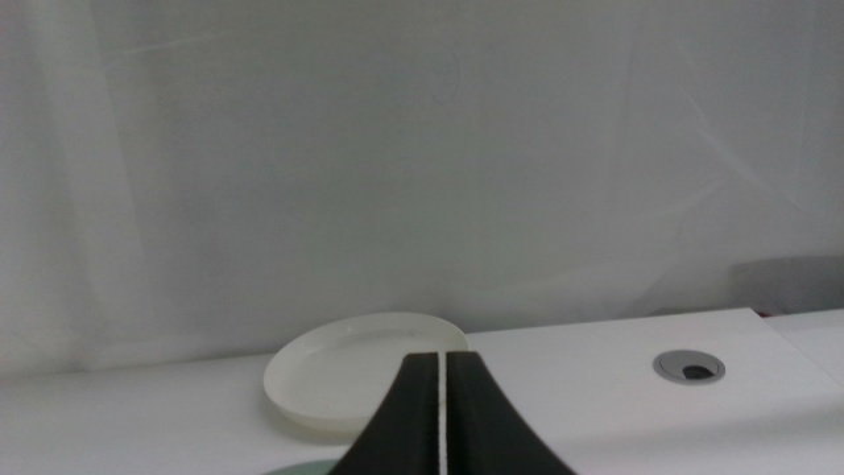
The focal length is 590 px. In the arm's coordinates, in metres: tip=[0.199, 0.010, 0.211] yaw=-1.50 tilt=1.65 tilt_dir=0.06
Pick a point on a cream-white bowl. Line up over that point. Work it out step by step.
Cream-white bowl: pixel (350, 370)
Going straight down, the gripper lands: below the picture
Offset right in the picture ≈ -0.093 m
Offset up in the picture ≈ 0.393 m
Picture right, in the arm's axes = (cos(yaw), sin(yaw)) = (cos(-1.50), sin(-1.50)) = (0.071, -0.997)
Picture up, in the arm's axes = (-sin(yaw), cos(yaw)) = (0.997, 0.071)
Move = offset right × picture right + offset up × picture up = -0.093 × (0.071, -0.997) + 0.393 × (0.997, 0.071) = (0.385, 0.121) m
Goal = tip + move = (0.199, 0.010) + (0.385, 0.121) = (0.584, 0.131) m
Length of the move = √(0.385² + 0.121²) = 0.404 m
Lined up before moving (within 0.02 m)? 0.404 ≥ 0.02, so no
